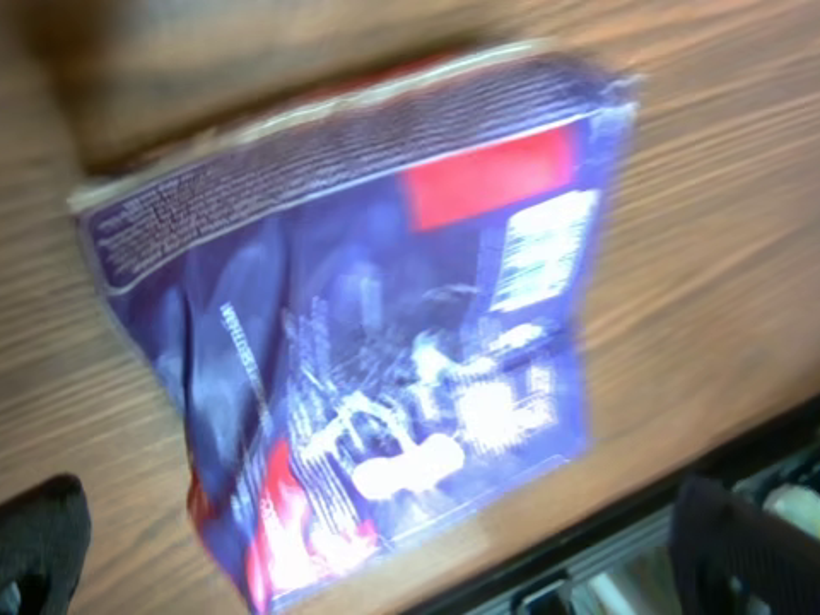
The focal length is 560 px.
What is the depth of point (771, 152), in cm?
23.8
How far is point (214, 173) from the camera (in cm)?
11.9
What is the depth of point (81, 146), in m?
0.140
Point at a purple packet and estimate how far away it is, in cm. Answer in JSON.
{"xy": [342, 255], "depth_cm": 11.9}
